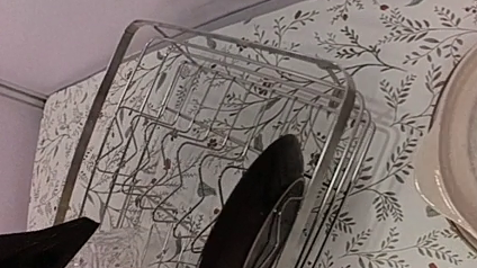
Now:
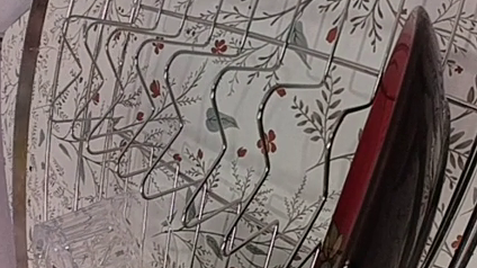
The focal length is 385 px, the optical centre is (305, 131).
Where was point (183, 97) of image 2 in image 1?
[185, 172]
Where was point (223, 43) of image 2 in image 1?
[215, 141]
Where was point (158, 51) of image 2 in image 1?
[172, 139]
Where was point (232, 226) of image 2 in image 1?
hidden
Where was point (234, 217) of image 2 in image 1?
hidden
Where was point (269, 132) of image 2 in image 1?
hidden
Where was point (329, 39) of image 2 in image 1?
hidden
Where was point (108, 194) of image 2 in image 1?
[120, 233]
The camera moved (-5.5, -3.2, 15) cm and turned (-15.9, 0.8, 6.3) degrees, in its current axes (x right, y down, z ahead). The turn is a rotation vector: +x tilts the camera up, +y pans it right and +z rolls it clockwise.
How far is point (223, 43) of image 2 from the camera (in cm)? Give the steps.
In image 1: (215, 141)
Lens distortion: small
Without the rotation = (215, 141) rotated by (15.9, -0.8, -6.3) degrees = (202, 43)
Parallax in x = 202 - 223 = -21 px
Pixels from centre = 202 - 305 = -103 px
Depth = (focal length * move right - pixels from centre * move ahead) / parallax = (385 * (-5.5) - (-103) * 15) / (-21) = (-2117.5 - (-1545)) / (-21) = -572.5 / (-21) = 27.3 cm
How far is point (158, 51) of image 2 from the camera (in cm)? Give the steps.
In image 1: (172, 139)
Lens distortion: too large to triangulate
Estimated depth: about 31.3 cm
